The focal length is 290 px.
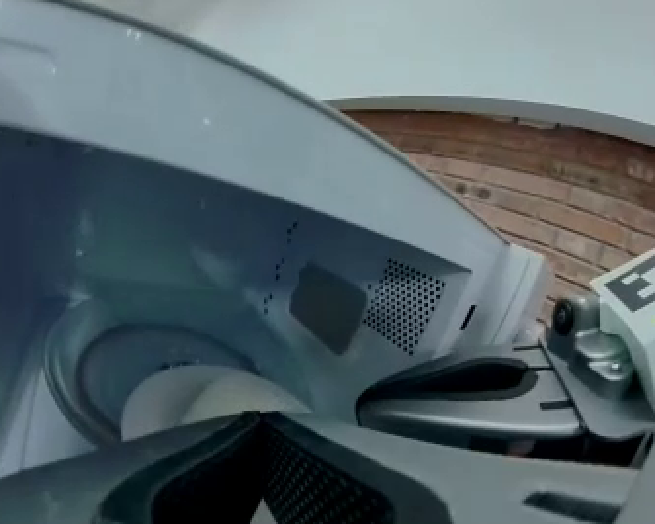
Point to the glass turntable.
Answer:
(88, 358)

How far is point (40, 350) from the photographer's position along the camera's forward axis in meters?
0.163

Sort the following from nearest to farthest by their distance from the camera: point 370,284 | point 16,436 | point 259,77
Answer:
point 259,77, point 16,436, point 370,284

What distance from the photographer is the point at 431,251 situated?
0.165 metres

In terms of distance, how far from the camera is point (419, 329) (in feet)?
0.788

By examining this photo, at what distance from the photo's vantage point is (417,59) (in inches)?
34.52

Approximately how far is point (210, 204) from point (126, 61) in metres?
0.304

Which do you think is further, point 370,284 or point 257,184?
point 370,284

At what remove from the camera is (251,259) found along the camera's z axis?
0.402 m

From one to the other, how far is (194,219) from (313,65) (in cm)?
121.1

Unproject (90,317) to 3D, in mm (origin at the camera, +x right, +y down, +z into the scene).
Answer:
(-237, 58, 235)

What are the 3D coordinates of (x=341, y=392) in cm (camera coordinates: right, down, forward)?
(1.7, 12.8, 28.4)

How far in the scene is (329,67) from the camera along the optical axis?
45.02 inches

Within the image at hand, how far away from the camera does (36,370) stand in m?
0.145

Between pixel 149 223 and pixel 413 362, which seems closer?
pixel 413 362

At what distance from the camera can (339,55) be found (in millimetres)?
1109

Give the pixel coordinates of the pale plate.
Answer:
(184, 401)

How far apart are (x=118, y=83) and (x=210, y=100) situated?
0.95 inches

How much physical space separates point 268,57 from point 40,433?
1866 mm
